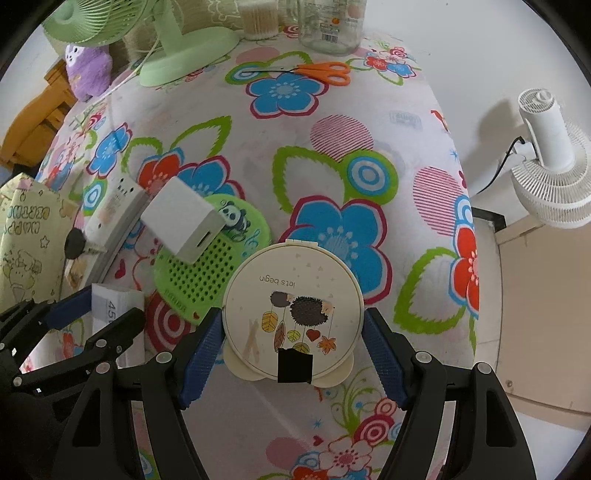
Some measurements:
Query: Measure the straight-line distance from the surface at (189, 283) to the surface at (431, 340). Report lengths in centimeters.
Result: 17.6 cm
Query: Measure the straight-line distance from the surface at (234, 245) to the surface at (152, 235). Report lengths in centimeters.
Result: 8.0 cm
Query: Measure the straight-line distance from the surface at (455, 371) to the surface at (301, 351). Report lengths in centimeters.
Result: 7.3 cm
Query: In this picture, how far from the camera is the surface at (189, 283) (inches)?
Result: 5.6 in
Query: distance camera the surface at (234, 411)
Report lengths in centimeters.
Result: 12.9 cm
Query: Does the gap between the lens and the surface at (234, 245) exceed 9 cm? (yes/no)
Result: Yes
